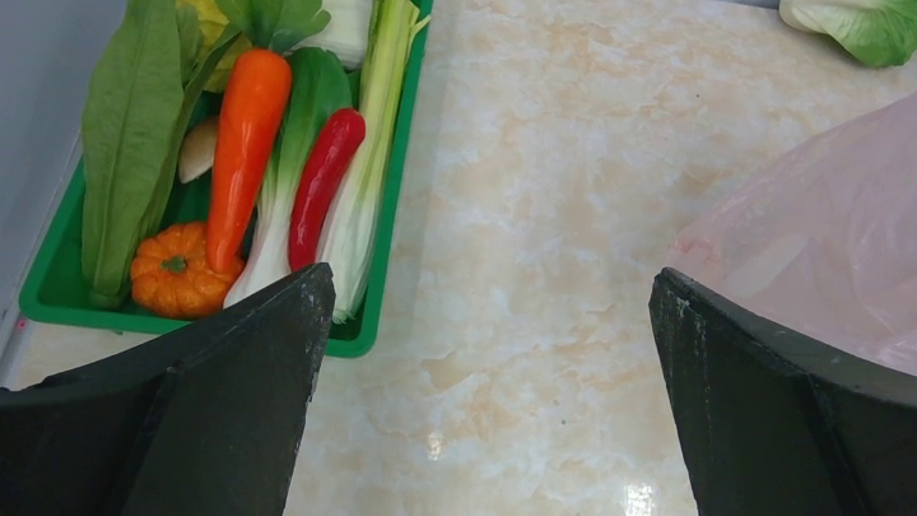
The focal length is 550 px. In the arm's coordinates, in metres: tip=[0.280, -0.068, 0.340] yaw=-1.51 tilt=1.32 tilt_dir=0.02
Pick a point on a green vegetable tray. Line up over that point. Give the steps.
Green vegetable tray: at (55, 287)
Going straight down, the gripper lands at: (431, 409)
Error right in the image ≈ -0.275 m
Error up in the image ≈ 0.073 m
Image right, in the arm's axes = (cos(yaw), sin(yaw)) = (cos(-1.51), sin(-1.51)) = (0.061, -0.998)
Image up, in the arm's axes = (-sin(yaw), cos(yaw)) = (0.998, 0.061)
Move = error right × image right + error up × image up = -0.275 × (0.061, -0.998) + 0.073 × (0.998, 0.061) = (0.056, 0.279) m
Target = tip + move = (0.280, -0.068) + (0.056, 0.279) = (0.336, 0.211) m
Distance to move = √(0.056² + 0.279²) = 0.285 m
Already lined up (within 0.02 m)? 0.285 ≥ 0.02, so no
